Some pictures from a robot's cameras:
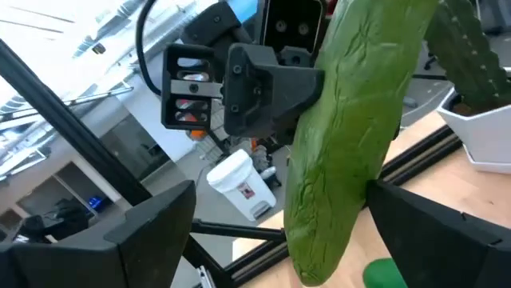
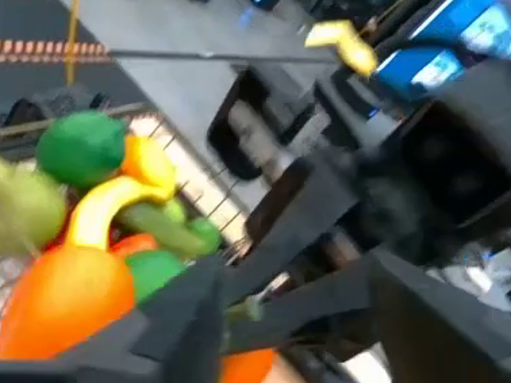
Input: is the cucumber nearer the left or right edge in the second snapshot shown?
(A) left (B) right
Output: (A) left
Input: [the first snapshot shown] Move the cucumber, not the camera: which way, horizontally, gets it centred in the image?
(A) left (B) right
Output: (A) left
